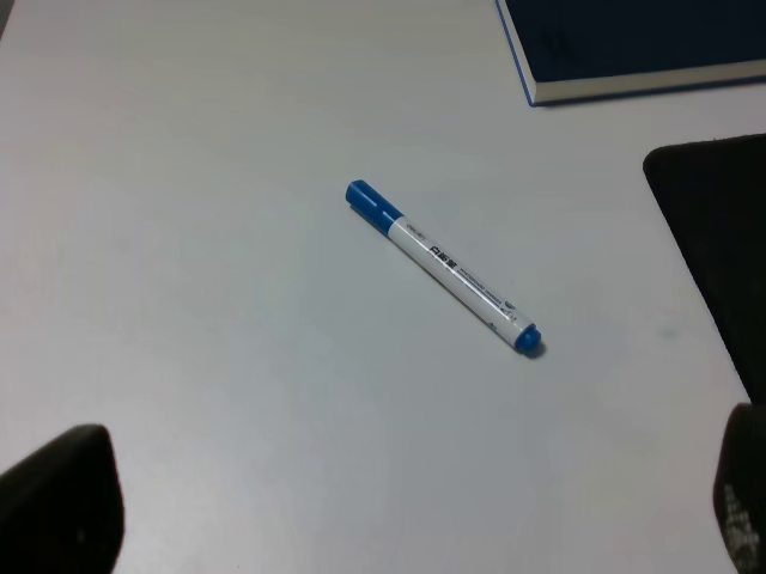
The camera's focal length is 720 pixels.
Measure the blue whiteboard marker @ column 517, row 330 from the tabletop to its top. 1.5 centimeters
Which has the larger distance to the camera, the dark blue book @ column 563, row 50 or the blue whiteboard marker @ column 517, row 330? The dark blue book
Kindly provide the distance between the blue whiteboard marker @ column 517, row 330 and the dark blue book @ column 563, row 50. 21.3 centimeters
